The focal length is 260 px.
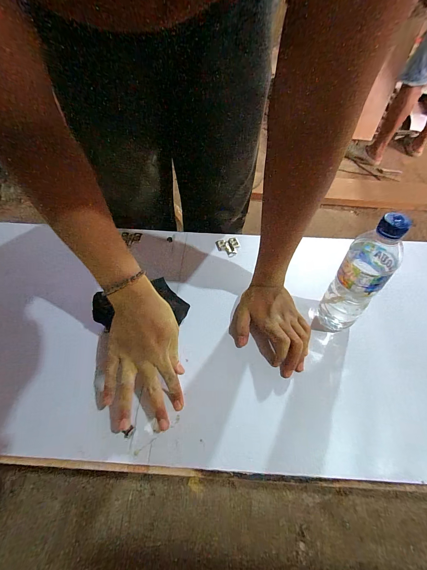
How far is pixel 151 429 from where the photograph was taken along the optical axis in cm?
37.5

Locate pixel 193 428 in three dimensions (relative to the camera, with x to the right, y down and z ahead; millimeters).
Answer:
(-29, 208, 377)

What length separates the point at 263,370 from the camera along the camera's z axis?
0.432m

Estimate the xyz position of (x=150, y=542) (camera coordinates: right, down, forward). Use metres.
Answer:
(-0.153, 0.626, 0.636)

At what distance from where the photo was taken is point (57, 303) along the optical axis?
0.512 metres

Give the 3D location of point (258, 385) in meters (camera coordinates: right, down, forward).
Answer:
(0.071, 0.160, 0.413)

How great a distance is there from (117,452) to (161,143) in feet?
1.859

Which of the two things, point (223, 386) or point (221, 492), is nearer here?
point (223, 386)

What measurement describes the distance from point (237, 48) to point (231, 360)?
54.2 cm

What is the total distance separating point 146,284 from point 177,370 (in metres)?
0.137

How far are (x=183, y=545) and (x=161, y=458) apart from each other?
48.6 centimetres

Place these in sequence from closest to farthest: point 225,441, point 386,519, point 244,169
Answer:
point 225,441, point 244,169, point 386,519

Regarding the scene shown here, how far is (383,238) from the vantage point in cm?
32.7

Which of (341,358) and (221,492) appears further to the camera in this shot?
(221,492)

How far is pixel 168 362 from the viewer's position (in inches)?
15.03

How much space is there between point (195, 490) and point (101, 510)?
0.241m

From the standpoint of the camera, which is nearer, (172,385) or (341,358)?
(172,385)

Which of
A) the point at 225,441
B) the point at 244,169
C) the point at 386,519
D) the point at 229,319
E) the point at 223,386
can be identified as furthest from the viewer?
the point at 386,519

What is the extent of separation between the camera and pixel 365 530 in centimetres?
65.0

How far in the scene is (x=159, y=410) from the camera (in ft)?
1.179

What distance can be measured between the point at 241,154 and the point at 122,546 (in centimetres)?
96.1

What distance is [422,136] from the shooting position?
6.579ft

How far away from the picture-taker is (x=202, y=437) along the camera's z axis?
37.0 cm
